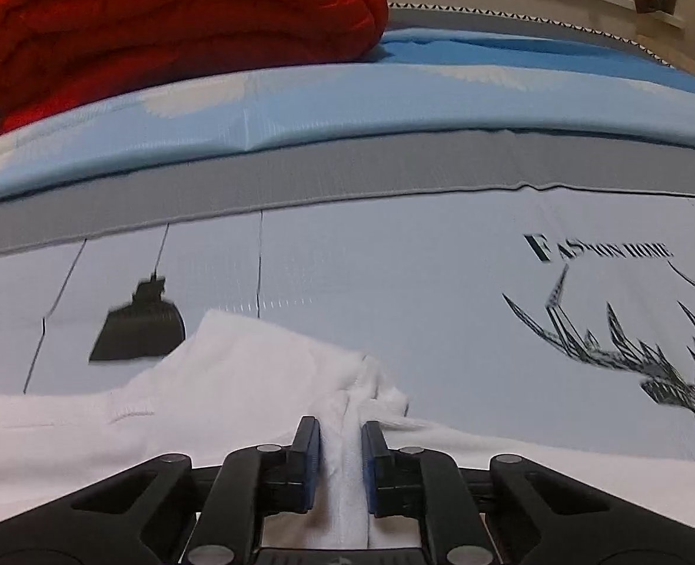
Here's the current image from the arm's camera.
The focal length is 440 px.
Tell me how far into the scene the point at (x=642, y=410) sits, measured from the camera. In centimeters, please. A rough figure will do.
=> 17 centimeters
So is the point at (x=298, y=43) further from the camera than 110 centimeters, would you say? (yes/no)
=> no
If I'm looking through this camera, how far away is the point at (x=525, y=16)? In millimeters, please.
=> 914 millimeters
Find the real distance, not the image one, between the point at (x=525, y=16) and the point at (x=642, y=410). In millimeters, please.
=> 1098 millimeters
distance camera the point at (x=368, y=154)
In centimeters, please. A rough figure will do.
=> 35 centimeters
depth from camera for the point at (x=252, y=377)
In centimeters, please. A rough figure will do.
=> 17 centimeters
